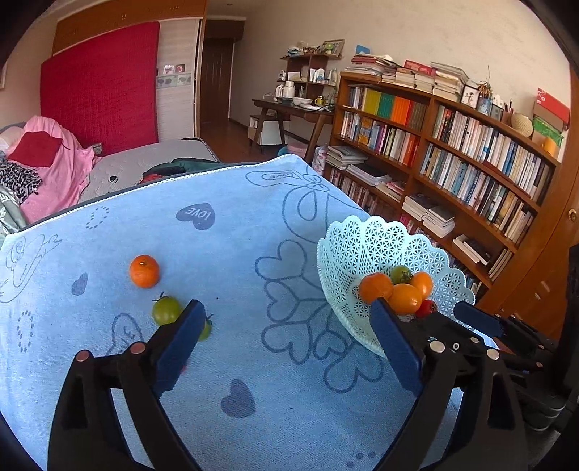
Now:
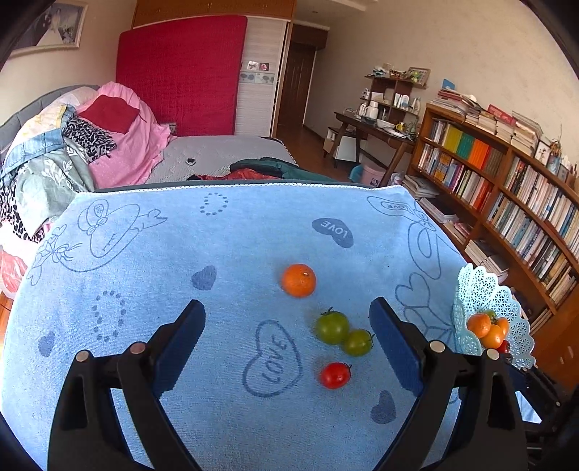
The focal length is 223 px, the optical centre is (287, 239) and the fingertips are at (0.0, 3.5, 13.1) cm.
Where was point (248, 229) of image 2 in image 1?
[117, 233]
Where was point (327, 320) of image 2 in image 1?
[158, 306]
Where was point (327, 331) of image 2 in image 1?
[159, 317]
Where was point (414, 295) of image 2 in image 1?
[282, 265]
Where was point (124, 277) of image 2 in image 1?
[32, 298]
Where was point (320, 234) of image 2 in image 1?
[181, 222]
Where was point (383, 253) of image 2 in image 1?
[246, 226]
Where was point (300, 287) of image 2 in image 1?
[139, 277]
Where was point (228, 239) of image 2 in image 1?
[100, 246]
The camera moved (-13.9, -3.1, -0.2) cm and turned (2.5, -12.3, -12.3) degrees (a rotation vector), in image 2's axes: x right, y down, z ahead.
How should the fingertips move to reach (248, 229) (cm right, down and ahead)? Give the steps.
In image 1: (117, 233)
Lens distortion: too large to triangulate
Estimated depth ≈ 33.8 cm
Right of the camera = (x - centre x) · depth / focal length = (248 - 287) · 33.8 / 223 = -5.9 cm
Down from the camera = (y - centre y) · depth / focal length = (229 - 239) · 33.8 / 223 = -1.5 cm
Offset = (right, down, depth) - fingertips = (-5.9, -1.5, 33.8) - (0.0, 3.5, 13.1) = (-5.9, -5.0, 20.7) cm
If I closed now, would that point be between the fingertips? no
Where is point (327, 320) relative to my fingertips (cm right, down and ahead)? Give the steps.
In image 1: (158, 306)
Lens distortion: too large to triangulate
Estimated depth ≈ 21.2 cm
Right of the camera ≈ 4.1 cm
Down from the camera ≈ 8.2 cm
Offset = (right, down, depth) - fingertips = (4.1, 8.2, 21.2) - (0.0, 3.5, 13.1) = (4.1, 4.7, 8.1) cm
If I closed now, would that point be between the fingertips? no
